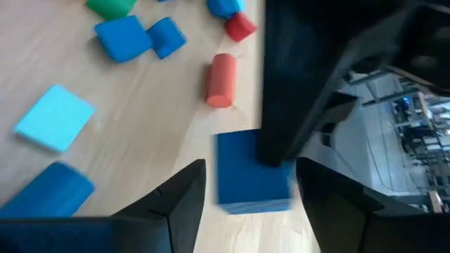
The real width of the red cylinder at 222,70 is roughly 3.2 cm.
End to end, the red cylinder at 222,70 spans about 6.6 cm.
